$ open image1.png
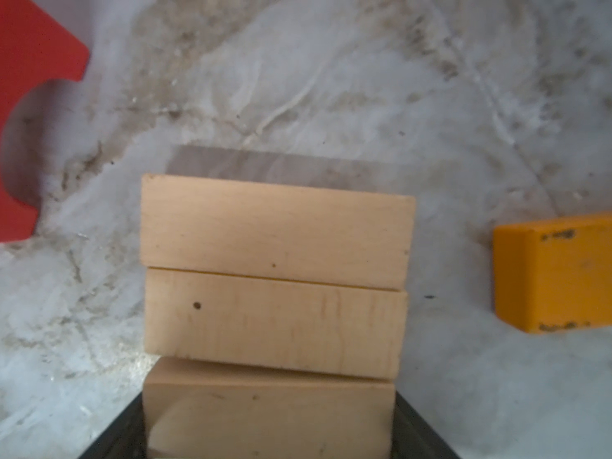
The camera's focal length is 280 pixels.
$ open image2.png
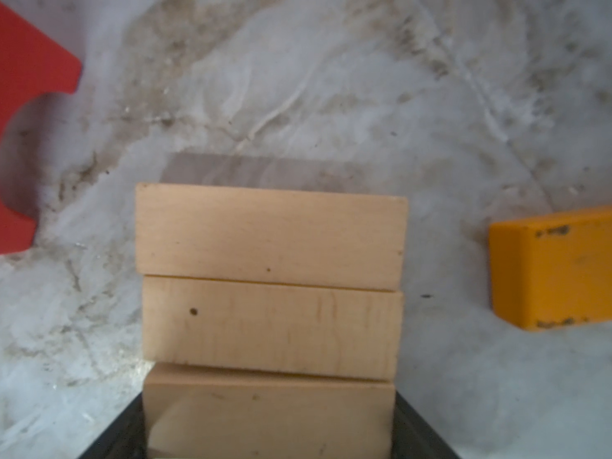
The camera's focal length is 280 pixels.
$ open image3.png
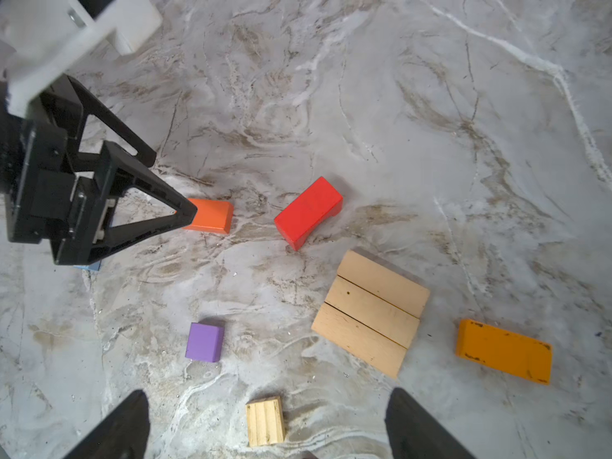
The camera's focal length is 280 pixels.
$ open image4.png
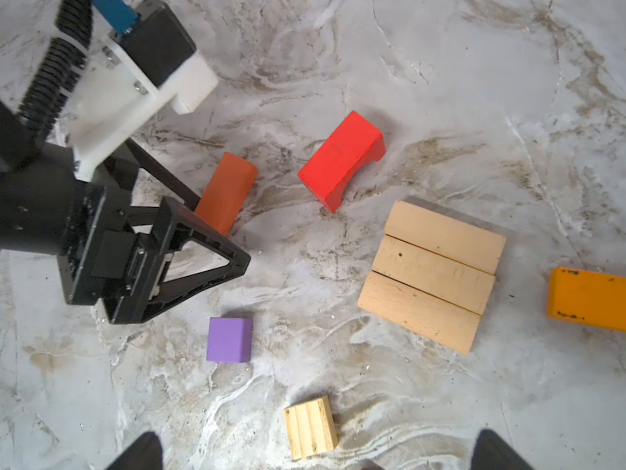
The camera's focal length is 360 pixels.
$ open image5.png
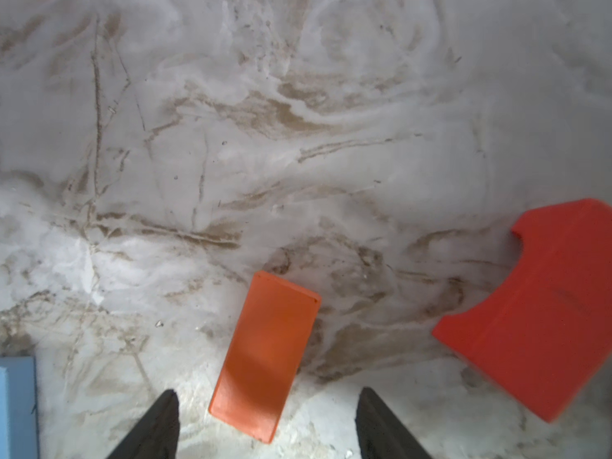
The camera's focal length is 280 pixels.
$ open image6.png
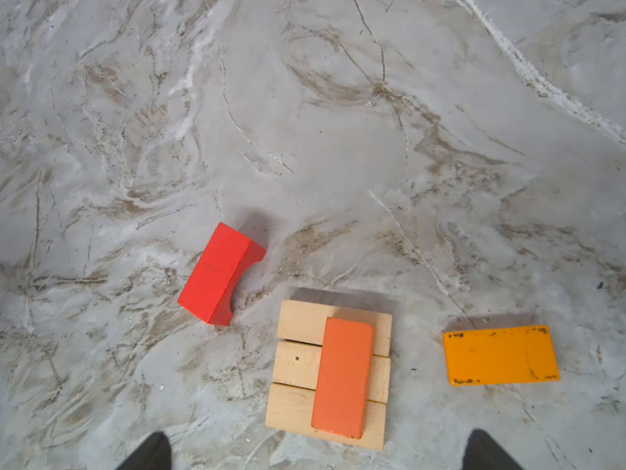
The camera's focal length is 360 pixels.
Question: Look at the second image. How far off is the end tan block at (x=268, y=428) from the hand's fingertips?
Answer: 13 millimetres

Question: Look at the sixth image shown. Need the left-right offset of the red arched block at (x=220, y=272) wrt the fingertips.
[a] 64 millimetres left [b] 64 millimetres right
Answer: [a] 64 millimetres left

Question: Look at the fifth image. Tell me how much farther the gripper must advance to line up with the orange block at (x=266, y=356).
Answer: 21 millimetres

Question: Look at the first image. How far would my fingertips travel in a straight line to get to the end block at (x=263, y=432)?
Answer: 12 millimetres

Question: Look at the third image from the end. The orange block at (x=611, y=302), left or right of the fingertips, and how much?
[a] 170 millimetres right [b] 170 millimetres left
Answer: [a] 170 millimetres right

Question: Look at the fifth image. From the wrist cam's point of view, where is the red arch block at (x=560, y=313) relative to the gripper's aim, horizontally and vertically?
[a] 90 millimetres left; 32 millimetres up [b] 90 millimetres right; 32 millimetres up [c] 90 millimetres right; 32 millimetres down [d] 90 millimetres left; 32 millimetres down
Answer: [b] 90 millimetres right; 32 millimetres up

